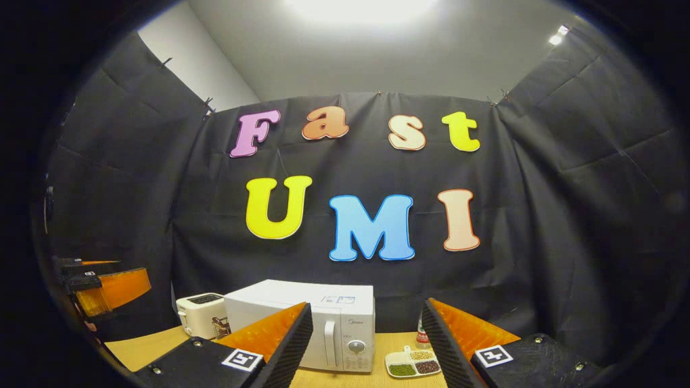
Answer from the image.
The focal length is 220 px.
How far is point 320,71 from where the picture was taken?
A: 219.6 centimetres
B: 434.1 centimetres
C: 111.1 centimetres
A
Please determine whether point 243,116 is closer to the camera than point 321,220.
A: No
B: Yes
A
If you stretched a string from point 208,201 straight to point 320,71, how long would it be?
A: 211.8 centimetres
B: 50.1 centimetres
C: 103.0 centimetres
A
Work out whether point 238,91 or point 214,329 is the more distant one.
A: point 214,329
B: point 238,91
B
